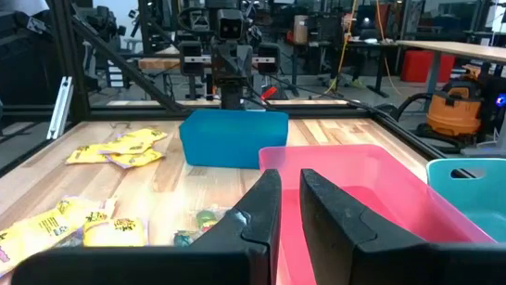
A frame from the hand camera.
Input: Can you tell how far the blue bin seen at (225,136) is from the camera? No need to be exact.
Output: 496 mm
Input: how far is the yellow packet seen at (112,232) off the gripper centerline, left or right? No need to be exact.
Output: left by 181 mm
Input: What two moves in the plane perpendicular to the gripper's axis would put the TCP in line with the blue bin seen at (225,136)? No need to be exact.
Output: left by 82 mm, down by 121 mm
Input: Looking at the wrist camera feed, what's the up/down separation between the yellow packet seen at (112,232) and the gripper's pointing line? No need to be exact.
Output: down by 159 mm
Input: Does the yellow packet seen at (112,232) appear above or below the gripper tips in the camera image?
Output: below
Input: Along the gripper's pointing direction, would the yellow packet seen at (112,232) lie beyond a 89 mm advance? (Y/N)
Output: Y
